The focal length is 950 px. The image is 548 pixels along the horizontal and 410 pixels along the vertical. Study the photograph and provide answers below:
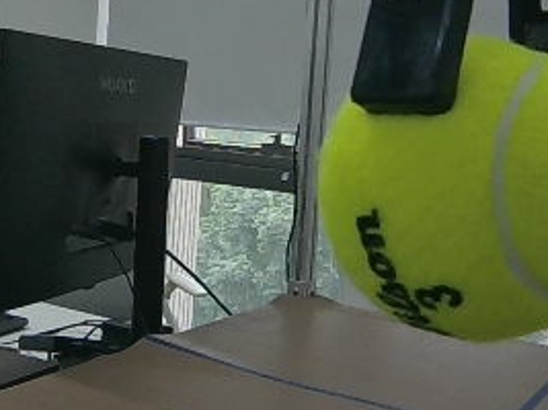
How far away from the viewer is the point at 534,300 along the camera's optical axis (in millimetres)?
217

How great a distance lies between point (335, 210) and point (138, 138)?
3.672 feet

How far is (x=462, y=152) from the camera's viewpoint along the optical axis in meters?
0.210

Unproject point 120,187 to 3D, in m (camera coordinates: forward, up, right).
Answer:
(1.288, 0.023, -0.209)

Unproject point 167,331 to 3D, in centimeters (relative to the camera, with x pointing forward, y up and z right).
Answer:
(131.3, -17.2, -14.6)

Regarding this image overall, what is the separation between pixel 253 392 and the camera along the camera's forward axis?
974 mm

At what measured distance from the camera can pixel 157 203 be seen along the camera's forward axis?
1229 millimetres

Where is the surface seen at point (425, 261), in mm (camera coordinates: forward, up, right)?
(216, -12, 33)

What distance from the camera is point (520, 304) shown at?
0.712 feet

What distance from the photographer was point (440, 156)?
0.211 m

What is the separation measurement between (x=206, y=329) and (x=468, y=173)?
3.328 feet

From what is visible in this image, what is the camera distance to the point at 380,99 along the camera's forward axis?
8.46 inches

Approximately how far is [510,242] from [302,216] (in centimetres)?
120.4

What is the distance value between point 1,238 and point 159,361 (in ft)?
0.724

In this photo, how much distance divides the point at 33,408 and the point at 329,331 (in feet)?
1.605

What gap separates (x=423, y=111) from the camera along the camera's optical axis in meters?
0.212

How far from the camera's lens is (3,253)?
1049 millimetres
